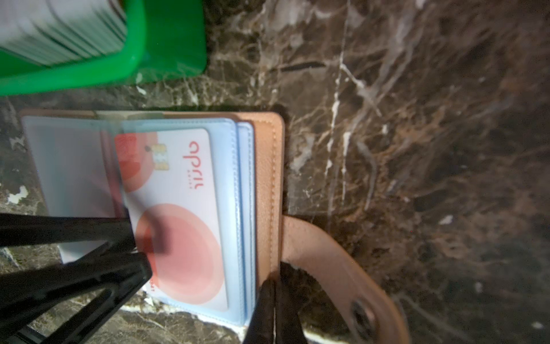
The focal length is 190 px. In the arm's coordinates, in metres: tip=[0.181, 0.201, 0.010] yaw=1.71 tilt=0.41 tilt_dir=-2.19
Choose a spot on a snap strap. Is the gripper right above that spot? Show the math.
Snap strap: at (327, 261)
Going straight down, the gripper lands at: (275, 283)
Offset right in the picture: about 0.025 m
Offset up in the picture: about 0.021 m
Picture right, in the arm's axes = (cos(yaw), sin(yaw)) = (cos(1.71), sin(1.71)) = (-0.139, 0.990)
Picture up, in the arm's axes = (-sin(yaw), cos(yaw)) = (-0.990, -0.139)
Move = offset right * picture right + offset up * picture up = 0.025 * (-0.139, 0.990) + 0.021 * (-0.990, -0.139) = (-0.024, 0.022) m
Goal = tip + move = (0.181, 0.201) + (-0.024, 0.022) = (0.157, 0.223) m
Distance to move = sqrt((-0.024)^2 + 0.022^2) = 0.033 m
Lined up (within 0.02 m)? 0.033 >= 0.02, so no
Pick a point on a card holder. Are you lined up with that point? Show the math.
Card holder: at (268, 178)
Going straight down, the gripper lands at: (275, 283)
Offset right in the picture: about -0.001 m
Offset up in the picture: about 0.053 m
Picture right, in the arm's axes = (cos(yaw), sin(yaw)) = (cos(1.71), sin(1.71)) = (-0.139, 0.990)
Picture up, in the arm's axes = (-sin(yaw), cos(yaw)) = (-0.990, -0.139)
Move = offset right * picture right + offset up * picture up = -0.001 * (-0.139, 0.990) + 0.053 * (-0.990, -0.139) = (-0.052, -0.008) m
Goal = tip + move = (0.181, 0.201) + (-0.052, -0.008) = (0.129, 0.193) m
Distance to move = sqrt((-0.052)^2 + (-0.008)^2) = 0.053 m
Lined up (within 0.02 m)? 0.053 >= 0.02, so no
